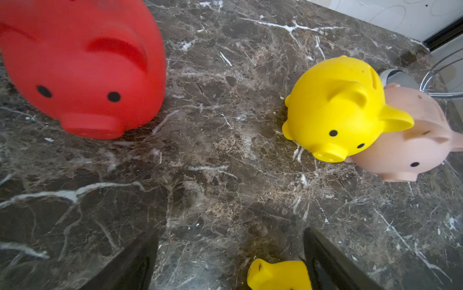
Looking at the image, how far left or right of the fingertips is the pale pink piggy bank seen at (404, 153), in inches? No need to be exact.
right by 8
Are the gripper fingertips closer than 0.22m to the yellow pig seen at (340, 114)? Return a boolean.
true
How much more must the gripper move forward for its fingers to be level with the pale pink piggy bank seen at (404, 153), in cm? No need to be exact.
10
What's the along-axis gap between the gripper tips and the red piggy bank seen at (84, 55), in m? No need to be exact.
0.04
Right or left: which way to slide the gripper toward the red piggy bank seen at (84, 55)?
left
